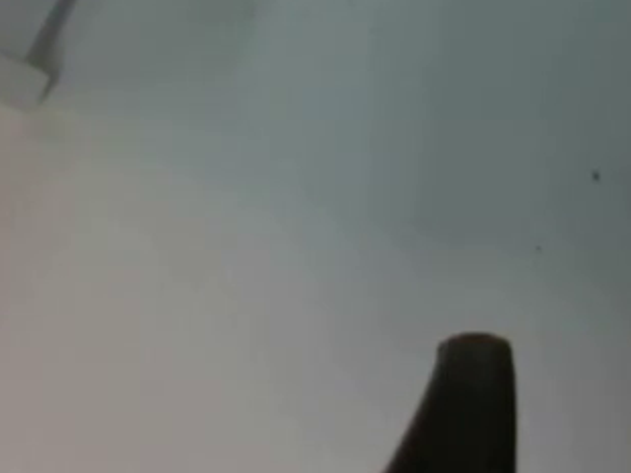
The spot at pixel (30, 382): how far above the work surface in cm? 0.0
